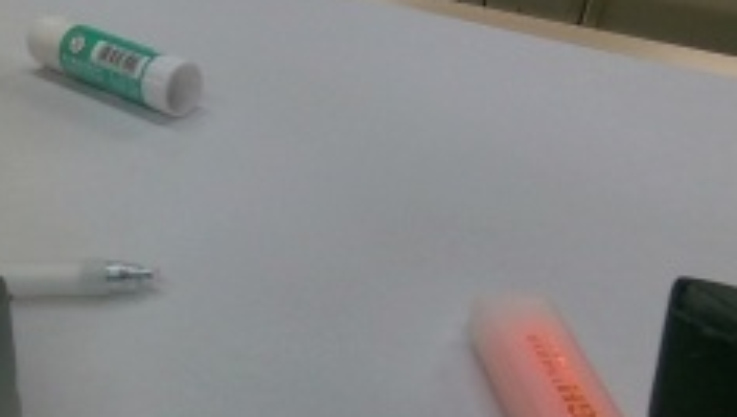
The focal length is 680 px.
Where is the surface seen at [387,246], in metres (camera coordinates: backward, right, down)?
(-0.237, 0.006, 0.013)

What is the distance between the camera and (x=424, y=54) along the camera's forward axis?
0.389 m

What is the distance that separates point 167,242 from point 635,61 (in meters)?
0.292

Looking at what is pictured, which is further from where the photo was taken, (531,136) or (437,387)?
(531,136)

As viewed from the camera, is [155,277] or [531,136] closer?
[155,277]

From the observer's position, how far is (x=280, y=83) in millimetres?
342

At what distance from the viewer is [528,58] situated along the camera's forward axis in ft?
1.294

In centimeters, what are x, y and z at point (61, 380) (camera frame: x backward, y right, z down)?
(-17.0, -8.2, 4.6)

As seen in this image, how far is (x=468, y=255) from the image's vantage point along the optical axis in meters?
0.238

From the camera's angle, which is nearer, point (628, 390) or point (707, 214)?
point (628, 390)

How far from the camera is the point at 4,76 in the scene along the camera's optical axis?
323 mm

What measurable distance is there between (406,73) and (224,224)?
0.536 ft

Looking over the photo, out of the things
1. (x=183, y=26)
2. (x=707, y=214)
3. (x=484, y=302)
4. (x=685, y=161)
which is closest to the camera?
(x=484, y=302)

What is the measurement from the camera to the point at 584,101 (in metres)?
0.353

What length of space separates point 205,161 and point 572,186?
14.6 cm

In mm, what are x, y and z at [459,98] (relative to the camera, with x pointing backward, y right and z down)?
(-344, 42, -52)

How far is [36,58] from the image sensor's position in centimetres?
32.7

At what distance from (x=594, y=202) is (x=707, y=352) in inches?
7.63

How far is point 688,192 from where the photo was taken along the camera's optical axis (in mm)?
289

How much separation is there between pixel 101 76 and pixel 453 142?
6.34 inches

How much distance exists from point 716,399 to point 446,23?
0.371 m

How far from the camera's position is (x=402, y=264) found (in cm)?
22.9

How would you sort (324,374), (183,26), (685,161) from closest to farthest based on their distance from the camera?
(324,374) < (685,161) < (183,26)
